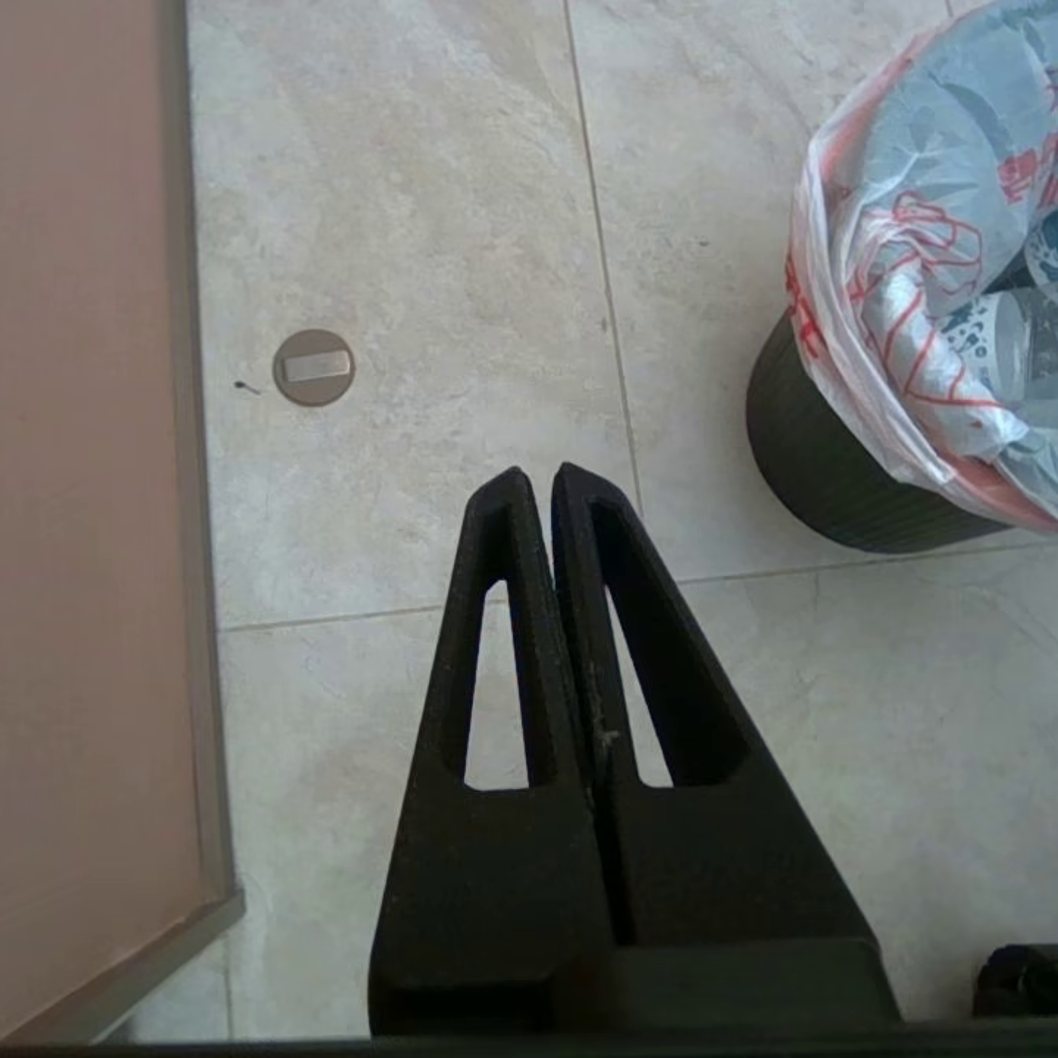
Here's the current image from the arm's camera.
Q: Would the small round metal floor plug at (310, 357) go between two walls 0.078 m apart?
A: yes
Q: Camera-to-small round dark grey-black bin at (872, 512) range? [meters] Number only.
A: 0.578
